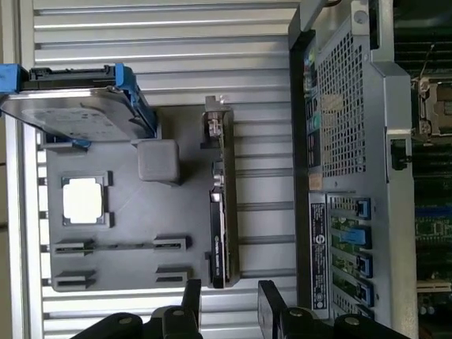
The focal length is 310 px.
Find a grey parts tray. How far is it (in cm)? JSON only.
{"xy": [147, 241], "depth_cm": 35.8}
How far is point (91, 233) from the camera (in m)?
0.356
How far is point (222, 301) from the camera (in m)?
0.366
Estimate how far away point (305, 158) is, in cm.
34.5
